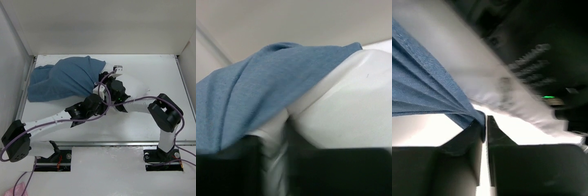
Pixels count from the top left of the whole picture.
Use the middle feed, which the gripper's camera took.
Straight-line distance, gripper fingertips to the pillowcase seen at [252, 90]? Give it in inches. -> Roughly 2.0 in
